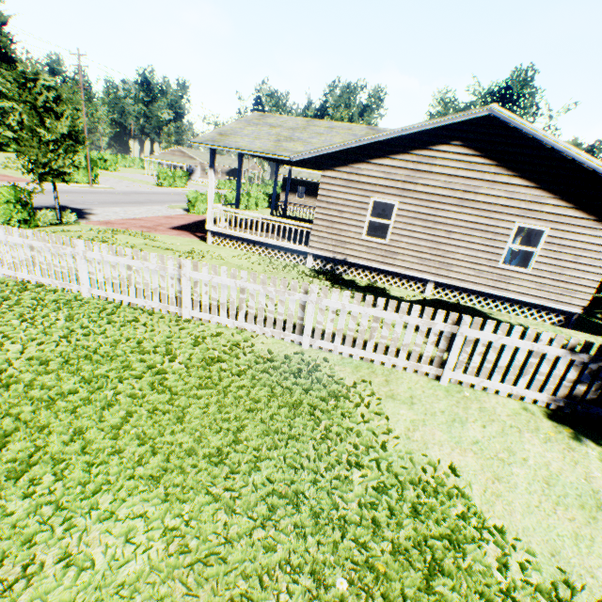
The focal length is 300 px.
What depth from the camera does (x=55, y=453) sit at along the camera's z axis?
2.88 metres

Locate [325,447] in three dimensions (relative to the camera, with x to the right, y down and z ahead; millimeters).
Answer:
(284, 1668, 3432)

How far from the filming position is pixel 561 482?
354cm

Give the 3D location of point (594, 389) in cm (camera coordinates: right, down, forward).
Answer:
(447, 135, 458)

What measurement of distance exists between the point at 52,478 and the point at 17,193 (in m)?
16.2

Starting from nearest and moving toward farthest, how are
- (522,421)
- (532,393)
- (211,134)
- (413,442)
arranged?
(413,442), (522,421), (532,393), (211,134)

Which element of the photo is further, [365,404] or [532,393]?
[532,393]

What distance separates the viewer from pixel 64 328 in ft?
17.6

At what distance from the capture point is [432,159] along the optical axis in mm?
10531

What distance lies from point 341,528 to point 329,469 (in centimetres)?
60

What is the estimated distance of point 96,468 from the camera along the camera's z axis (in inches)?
113

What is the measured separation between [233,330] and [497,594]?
4.77 m

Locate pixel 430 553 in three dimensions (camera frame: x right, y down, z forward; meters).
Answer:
(1.11, 2.16, 2.58)

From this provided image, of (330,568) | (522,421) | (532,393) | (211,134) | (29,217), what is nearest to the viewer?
(330,568)

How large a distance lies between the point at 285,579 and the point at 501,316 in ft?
30.1

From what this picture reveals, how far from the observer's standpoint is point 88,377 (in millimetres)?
3805

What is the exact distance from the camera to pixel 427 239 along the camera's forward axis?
11.4 metres

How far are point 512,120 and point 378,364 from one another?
916cm

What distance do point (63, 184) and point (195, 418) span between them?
37.1 meters

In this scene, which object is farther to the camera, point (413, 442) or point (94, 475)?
point (413, 442)

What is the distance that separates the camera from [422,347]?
247 inches

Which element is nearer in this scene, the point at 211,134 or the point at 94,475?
the point at 94,475

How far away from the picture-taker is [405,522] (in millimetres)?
2762
